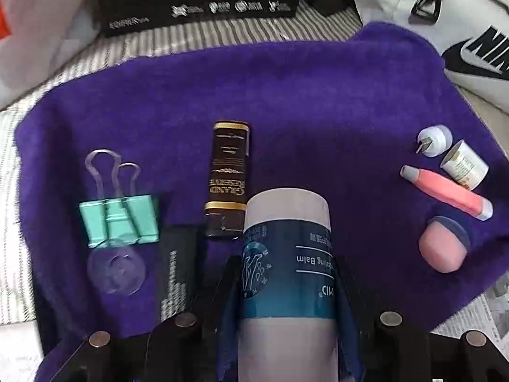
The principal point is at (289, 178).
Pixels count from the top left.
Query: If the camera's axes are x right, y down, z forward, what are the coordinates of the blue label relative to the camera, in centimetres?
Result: (0.1, 2.6, 9.4)
